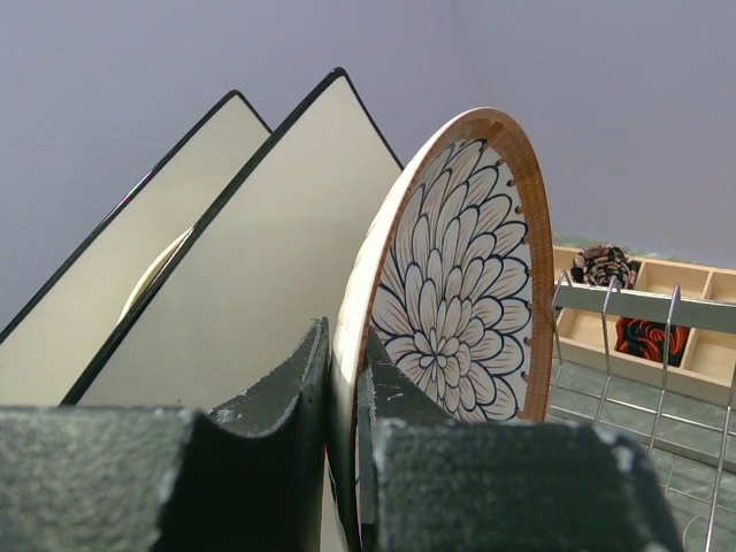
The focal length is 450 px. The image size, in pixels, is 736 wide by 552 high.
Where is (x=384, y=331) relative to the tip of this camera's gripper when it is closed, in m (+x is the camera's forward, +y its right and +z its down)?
(0.017, 0.013, 0.002)

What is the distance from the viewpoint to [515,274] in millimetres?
239

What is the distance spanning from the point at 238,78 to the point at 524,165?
32.1 centimetres

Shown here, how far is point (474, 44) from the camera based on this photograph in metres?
0.612

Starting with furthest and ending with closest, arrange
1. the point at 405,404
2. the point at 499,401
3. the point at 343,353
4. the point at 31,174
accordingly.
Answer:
the point at 31,174 > the point at 499,401 > the point at 343,353 > the point at 405,404

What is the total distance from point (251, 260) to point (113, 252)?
0.097m

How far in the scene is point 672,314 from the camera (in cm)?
24.1

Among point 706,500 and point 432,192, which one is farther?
point 706,500

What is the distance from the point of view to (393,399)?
0.084m

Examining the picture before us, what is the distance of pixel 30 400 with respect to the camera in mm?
204

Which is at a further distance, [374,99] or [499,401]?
[374,99]

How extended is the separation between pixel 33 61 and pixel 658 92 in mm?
604

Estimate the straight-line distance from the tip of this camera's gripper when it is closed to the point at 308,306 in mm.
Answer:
55

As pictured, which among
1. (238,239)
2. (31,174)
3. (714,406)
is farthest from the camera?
(714,406)

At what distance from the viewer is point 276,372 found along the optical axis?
101mm

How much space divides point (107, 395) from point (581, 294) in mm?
256

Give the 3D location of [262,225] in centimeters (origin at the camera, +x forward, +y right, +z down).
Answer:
(18.3, -4.2, -2.2)

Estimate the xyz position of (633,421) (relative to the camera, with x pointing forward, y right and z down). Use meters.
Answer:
(0.544, 0.326, 0.174)

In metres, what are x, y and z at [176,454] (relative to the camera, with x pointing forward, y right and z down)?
(0.032, -0.014, 0.013)

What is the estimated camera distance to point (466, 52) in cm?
62.2

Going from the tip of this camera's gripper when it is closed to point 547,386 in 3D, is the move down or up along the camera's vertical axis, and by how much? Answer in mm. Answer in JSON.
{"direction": "down", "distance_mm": 44}

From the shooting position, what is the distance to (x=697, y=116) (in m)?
0.496

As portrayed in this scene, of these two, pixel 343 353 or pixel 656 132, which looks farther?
pixel 656 132

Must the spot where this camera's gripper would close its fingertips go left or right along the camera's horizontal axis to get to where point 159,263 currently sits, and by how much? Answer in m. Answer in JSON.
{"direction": "left", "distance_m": 0.082}

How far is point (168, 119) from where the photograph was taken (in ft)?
1.297

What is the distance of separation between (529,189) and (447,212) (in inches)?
2.18

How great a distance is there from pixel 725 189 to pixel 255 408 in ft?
2.173
